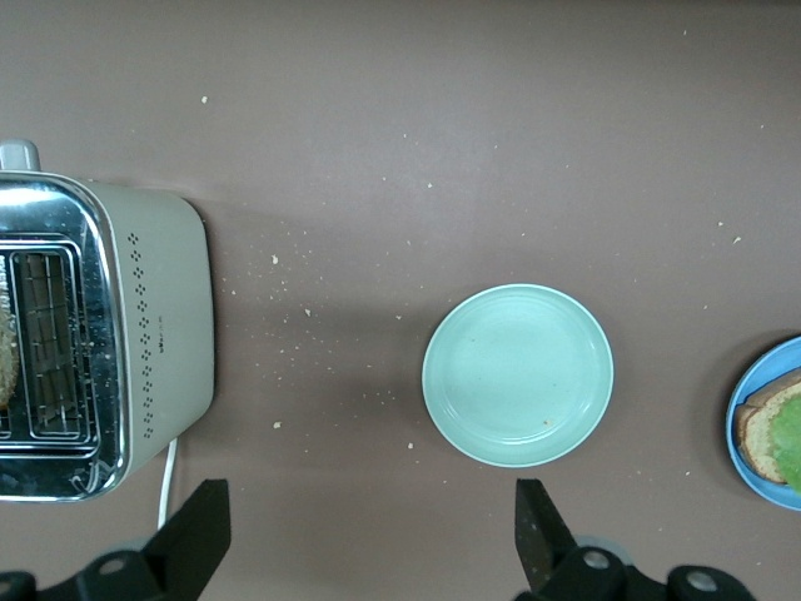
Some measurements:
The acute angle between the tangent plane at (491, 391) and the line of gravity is 88 degrees.
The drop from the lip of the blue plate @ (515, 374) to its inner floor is 0.5 inches.
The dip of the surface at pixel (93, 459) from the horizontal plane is 12 degrees.
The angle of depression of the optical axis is 82 degrees.
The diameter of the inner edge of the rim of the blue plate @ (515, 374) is 7.3 inches.
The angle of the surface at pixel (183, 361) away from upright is 1 degree.
